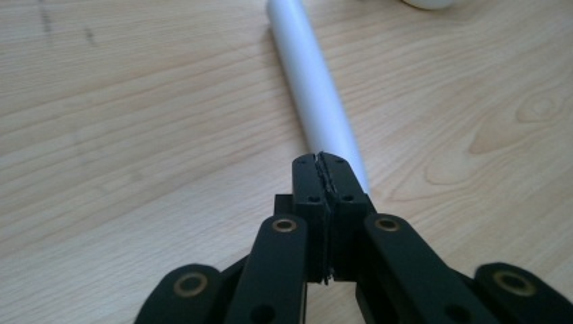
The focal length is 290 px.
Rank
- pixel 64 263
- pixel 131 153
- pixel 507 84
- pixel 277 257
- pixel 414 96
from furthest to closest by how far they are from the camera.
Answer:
pixel 507 84 > pixel 414 96 > pixel 131 153 > pixel 64 263 > pixel 277 257

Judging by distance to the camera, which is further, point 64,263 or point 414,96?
point 414,96

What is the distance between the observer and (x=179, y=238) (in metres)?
0.136

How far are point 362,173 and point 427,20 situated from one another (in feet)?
0.578

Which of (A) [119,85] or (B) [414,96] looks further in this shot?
(B) [414,96]

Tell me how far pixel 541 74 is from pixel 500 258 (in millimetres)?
172

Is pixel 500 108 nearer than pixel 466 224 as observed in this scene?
No

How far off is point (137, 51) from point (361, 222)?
17.3cm

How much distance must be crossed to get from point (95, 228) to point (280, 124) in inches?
4.19

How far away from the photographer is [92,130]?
0.152m

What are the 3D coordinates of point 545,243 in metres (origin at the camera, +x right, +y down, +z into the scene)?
(0.149, 0.047, 0.168)

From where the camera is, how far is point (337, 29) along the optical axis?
21.9cm

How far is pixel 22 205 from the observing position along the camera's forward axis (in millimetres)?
131

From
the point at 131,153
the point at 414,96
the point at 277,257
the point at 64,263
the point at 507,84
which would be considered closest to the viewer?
the point at 277,257

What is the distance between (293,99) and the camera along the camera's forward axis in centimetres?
18.3

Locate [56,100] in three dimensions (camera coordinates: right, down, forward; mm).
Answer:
(-124, -33, 156)

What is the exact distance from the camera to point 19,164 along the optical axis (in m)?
0.139

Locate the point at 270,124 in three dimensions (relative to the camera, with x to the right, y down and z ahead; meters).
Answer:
(-0.009, -0.022, 0.172)

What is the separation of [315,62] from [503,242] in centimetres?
14.8

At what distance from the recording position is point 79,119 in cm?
15.4

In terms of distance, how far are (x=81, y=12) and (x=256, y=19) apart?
0.365ft

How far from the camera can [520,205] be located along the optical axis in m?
0.177

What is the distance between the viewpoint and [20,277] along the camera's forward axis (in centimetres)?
11.9
